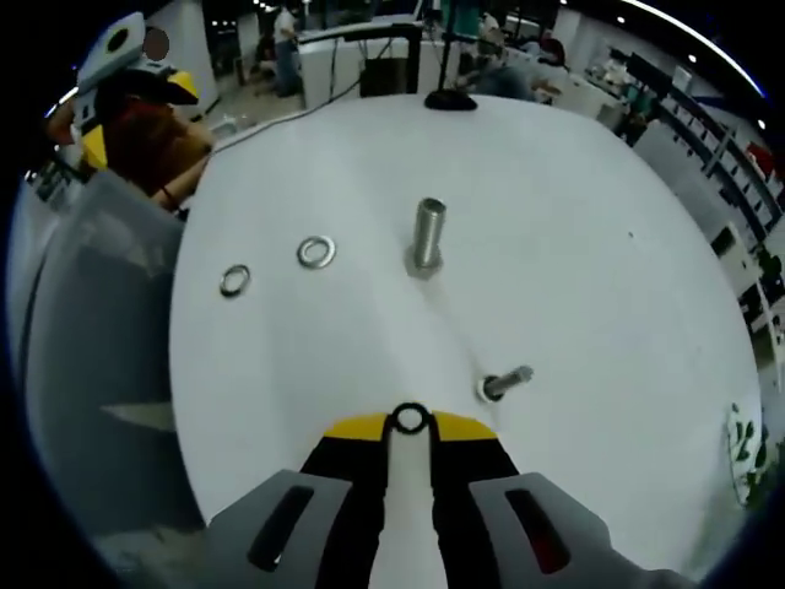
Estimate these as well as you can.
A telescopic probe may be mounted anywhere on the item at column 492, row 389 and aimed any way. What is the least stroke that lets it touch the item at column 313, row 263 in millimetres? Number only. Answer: 152
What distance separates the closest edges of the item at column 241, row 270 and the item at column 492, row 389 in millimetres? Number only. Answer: 202
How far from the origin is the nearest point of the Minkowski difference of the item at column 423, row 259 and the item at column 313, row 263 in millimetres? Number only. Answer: 61
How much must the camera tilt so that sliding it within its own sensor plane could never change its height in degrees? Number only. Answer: 29
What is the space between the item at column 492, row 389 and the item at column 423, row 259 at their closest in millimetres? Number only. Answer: 91
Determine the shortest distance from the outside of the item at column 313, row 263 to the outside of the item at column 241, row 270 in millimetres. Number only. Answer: 48
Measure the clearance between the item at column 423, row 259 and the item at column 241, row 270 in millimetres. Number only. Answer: 140
